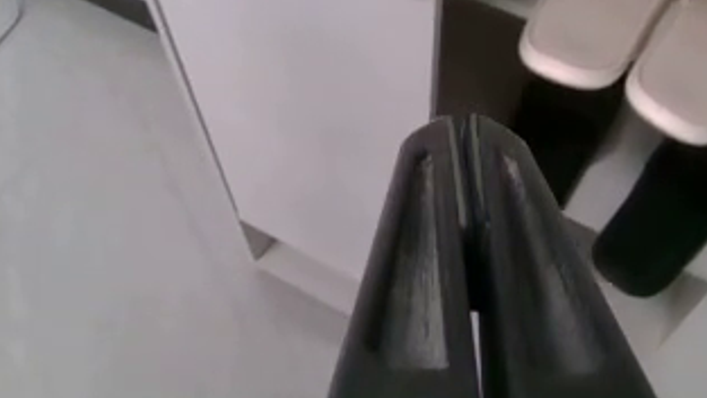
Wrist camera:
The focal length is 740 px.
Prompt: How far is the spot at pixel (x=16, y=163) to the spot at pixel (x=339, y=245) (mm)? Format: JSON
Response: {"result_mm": 649}

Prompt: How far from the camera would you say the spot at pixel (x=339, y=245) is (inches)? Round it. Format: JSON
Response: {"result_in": 35}

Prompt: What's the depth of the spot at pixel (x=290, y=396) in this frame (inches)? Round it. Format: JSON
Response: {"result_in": 41}

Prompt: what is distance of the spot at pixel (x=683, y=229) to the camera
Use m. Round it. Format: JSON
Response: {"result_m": 0.67}

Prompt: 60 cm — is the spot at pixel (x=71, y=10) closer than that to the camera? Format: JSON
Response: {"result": false}

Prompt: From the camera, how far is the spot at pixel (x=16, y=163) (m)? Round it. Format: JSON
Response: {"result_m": 1.24}

